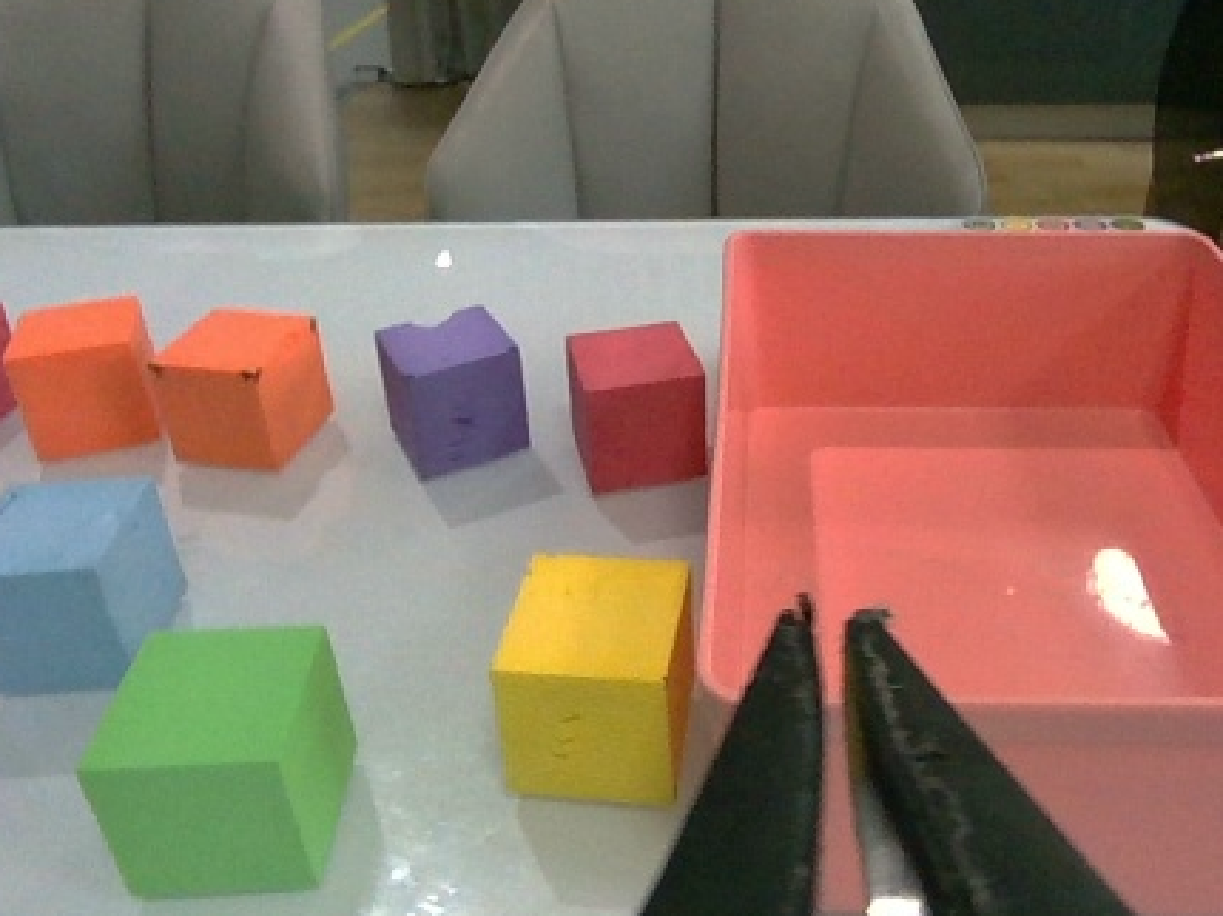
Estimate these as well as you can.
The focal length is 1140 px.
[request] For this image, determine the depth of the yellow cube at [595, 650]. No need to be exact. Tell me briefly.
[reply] Close to 15 in.
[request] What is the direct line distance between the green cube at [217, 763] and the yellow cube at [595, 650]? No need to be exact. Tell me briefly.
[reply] Straight line: 5 in.
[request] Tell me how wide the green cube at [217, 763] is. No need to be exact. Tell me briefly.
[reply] Around 4 in across.
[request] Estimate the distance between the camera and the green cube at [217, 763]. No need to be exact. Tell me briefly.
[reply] Looks like 14 in.
